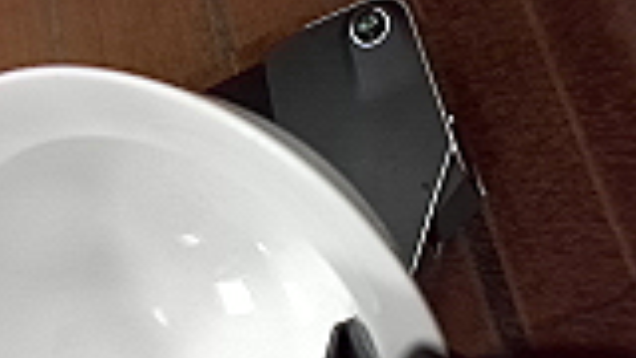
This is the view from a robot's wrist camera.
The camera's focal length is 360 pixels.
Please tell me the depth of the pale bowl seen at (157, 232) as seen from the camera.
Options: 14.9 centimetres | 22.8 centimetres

14.9 centimetres

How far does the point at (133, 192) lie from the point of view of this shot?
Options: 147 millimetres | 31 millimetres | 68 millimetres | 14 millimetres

147 millimetres

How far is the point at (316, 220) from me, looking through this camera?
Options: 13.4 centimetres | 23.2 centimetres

13.4 centimetres

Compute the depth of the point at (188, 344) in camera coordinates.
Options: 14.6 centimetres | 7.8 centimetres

14.6 centimetres

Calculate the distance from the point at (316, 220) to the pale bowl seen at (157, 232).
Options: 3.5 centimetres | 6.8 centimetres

6.8 centimetres

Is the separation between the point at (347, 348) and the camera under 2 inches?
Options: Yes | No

No

